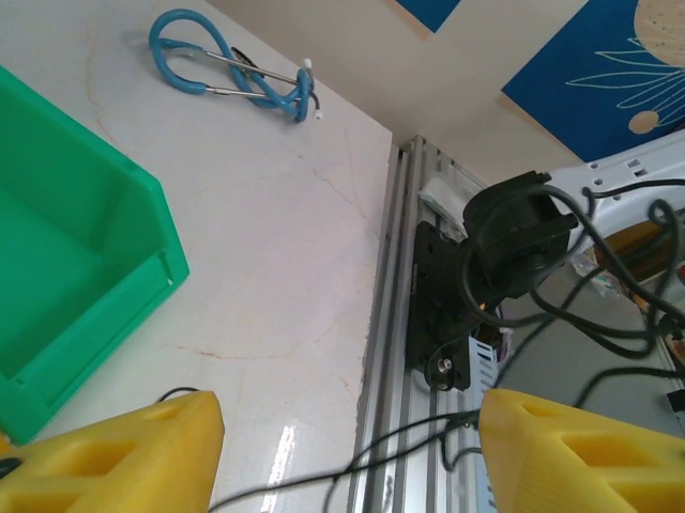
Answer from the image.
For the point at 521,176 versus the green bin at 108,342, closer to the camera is the green bin at 108,342.
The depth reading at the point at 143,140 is 34.0 centimetres.
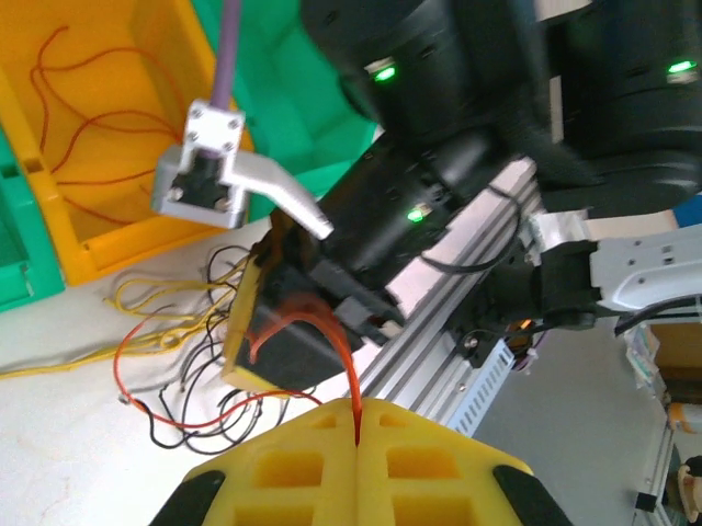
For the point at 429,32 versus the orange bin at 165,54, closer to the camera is the point at 429,32.
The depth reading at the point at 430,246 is 21.4 centimetres.
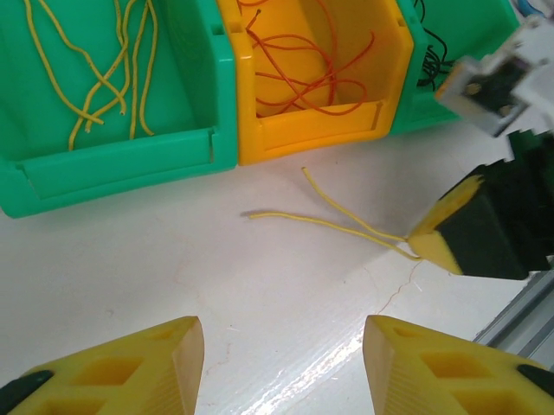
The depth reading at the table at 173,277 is 20.8 centimetres.
